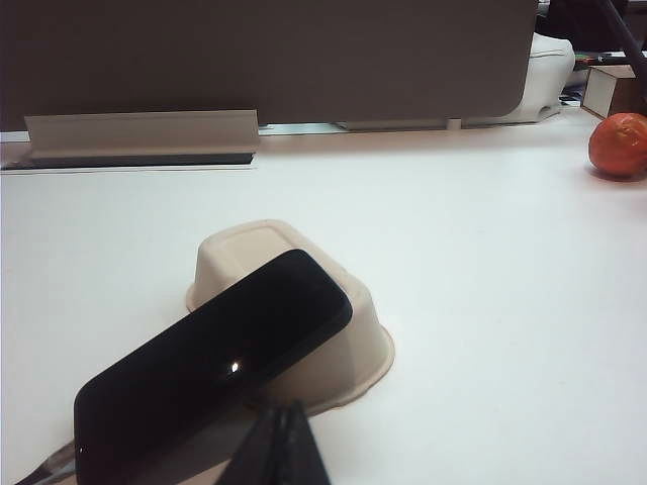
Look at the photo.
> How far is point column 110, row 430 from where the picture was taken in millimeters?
240 millimeters
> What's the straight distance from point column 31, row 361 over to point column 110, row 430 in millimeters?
135 millimeters
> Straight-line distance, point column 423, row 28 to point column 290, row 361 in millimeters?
599 millimeters
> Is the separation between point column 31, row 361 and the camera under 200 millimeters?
no
